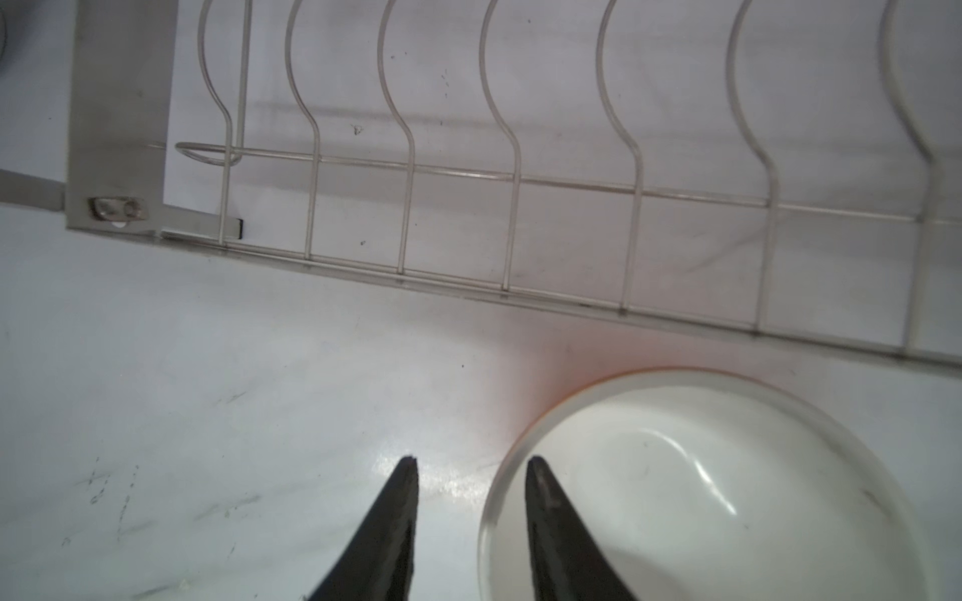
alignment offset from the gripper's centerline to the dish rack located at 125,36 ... left: 127 mm; up: 110 mm
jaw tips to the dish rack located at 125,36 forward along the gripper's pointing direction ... 84 mm
